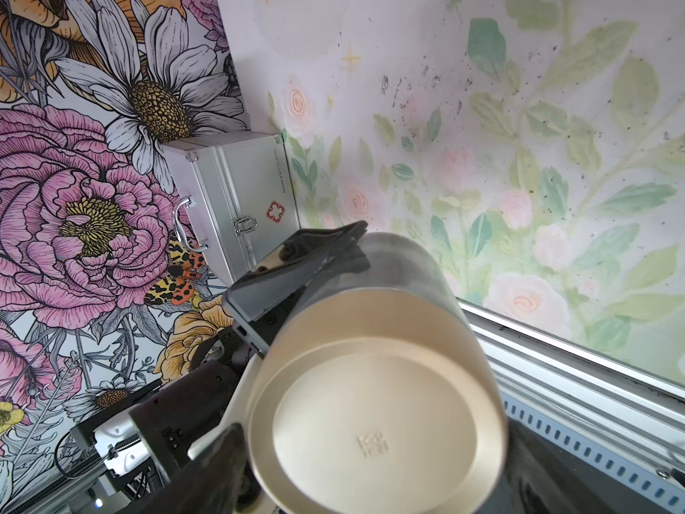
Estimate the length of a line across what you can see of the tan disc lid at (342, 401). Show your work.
Actual size: about 6.9 cm
Opposite edges: (251, 401), (500, 401)
Size in pixels = 500 - 251 = 249 px
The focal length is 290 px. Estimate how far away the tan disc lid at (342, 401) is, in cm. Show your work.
Depth = focal length * actual size / size in pixels = 290 * 6.9 / 249 = 8.0 cm
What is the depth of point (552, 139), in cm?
24.9
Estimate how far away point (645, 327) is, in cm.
26.0
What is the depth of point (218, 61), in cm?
56.0
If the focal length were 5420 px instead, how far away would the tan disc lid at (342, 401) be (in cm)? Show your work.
Depth = focal length * actual size / size in pixels = 5420 * 6.9 / 249 = 150.2 cm
